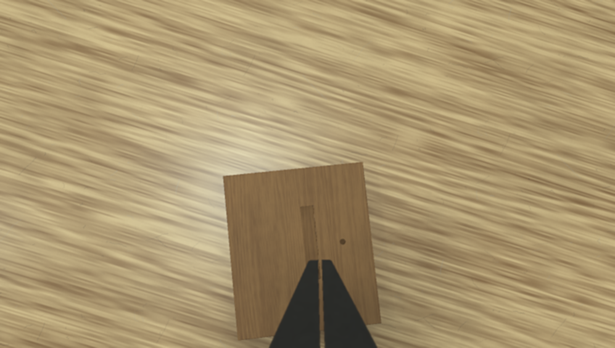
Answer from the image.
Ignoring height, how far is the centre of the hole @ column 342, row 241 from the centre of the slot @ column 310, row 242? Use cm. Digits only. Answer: 2.3
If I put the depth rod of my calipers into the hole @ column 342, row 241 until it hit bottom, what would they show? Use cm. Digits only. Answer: 0.4
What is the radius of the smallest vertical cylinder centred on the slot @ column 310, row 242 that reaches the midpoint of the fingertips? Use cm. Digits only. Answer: 1.1
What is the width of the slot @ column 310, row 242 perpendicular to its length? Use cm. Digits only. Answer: 0.9
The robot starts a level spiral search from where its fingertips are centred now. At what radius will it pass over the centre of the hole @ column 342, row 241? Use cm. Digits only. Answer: 3.2
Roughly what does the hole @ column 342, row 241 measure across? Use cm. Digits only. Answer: 0.4
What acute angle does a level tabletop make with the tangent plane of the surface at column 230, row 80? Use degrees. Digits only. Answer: 0
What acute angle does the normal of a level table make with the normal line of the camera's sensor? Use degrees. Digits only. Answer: 5
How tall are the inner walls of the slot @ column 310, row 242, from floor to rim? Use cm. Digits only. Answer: 0.3
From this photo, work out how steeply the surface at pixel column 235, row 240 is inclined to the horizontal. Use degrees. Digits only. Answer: 0
